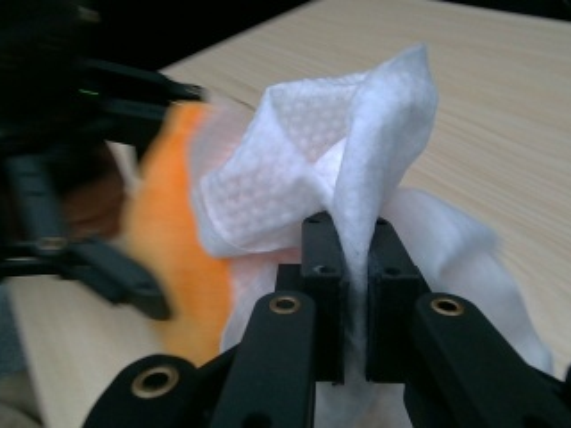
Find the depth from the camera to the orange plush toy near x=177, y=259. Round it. I'd say 14 cm.
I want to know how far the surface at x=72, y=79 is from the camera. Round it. 17 cm or so.
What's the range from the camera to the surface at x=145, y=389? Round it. Somewhere near 5 cm.
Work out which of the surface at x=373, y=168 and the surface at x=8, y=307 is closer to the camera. It's the surface at x=373, y=168.
